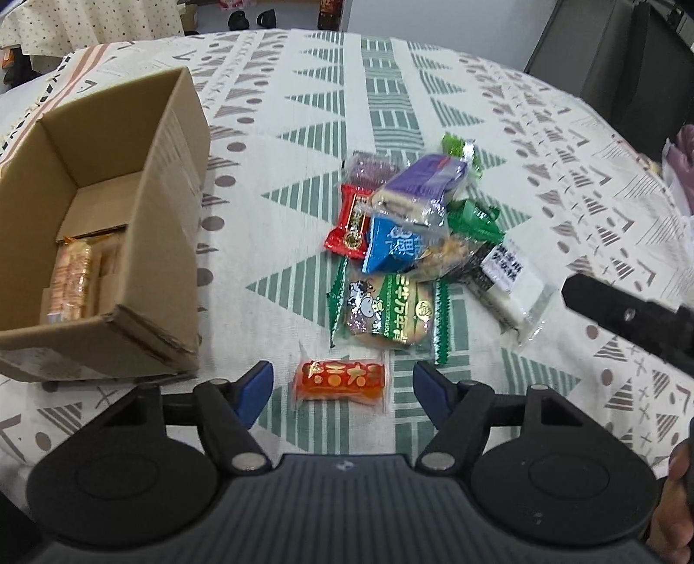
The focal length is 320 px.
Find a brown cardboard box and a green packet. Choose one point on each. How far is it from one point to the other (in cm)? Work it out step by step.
Brown cardboard box: at (119, 157), depth ≈ 22.0 cm
Green packet: at (377, 310), depth ≈ 19.5 cm
Difference in the image plane ≈ 25.6 cm
Depth difference = 22.0 - 19.5 = 2.5 cm
Distance = √(difference in the image plane² + depth difference²) = √(25.6² + 2.5²) = 25.7 cm
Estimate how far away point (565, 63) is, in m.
0.87
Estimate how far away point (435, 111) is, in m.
0.35
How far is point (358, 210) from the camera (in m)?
0.23
